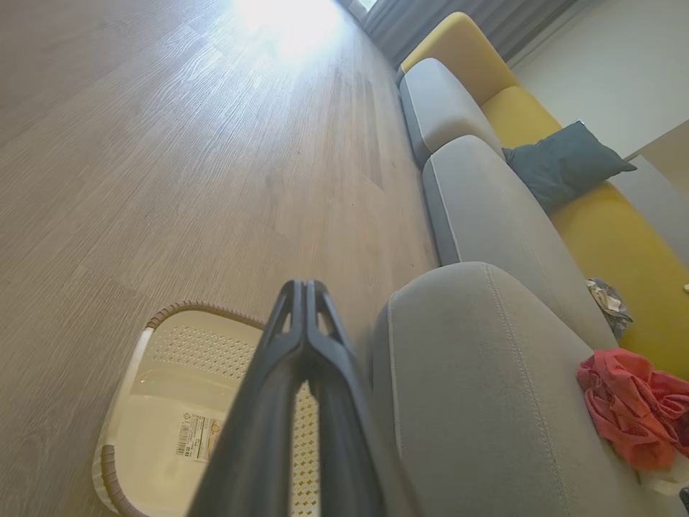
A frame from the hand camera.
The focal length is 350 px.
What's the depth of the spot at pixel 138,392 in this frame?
437 mm.

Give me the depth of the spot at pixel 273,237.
814 mm.

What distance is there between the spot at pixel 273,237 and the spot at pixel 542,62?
3141 mm.

